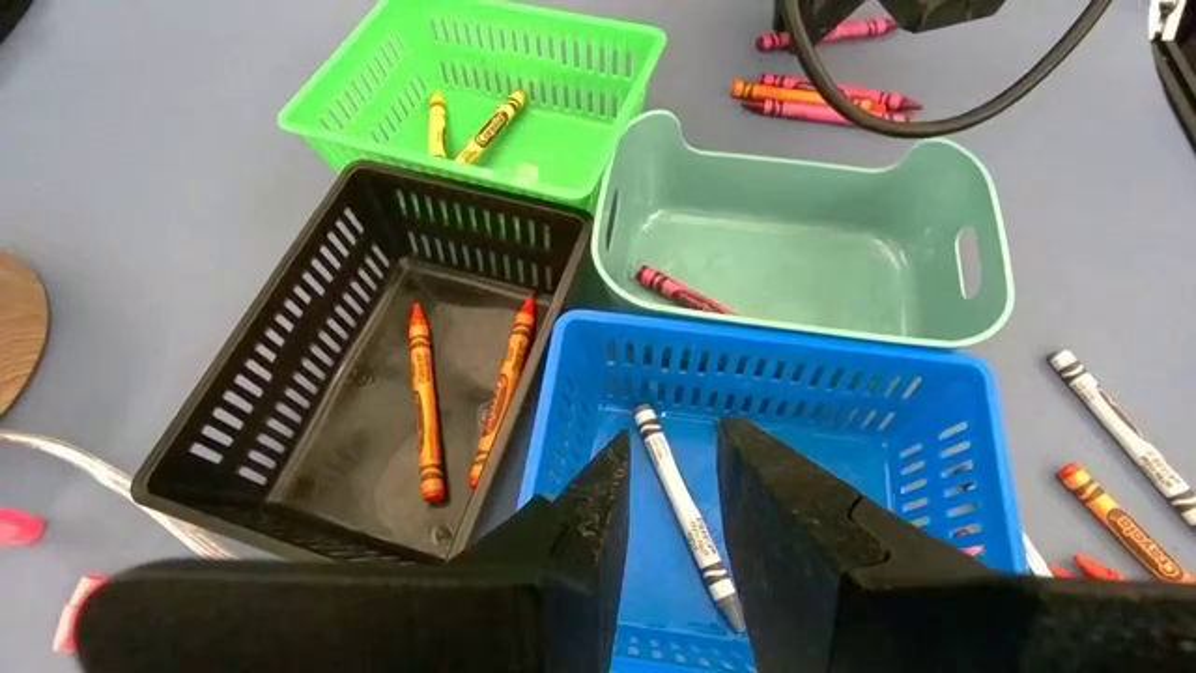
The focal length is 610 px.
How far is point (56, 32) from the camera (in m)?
0.389
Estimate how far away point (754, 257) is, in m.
0.295
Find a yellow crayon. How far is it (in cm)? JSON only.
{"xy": [505, 114], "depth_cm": 32.7}
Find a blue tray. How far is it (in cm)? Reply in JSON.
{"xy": [886, 410], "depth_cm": 23.3}
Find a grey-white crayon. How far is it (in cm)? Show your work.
Pixel: (712, 569)
Edge pixels: (639, 408), (741, 631)
Size in the image = √((741 - 639)² + (631 - 408)²) = 245 px
Physical size ≈ 9.0 cm
Distance from the camera = focal length · physical size / size in the image = 610 · 9.0 / 245 = 22.4 cm
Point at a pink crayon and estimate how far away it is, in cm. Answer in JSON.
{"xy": [669, 288], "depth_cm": 27.9}
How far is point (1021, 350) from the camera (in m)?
0.272
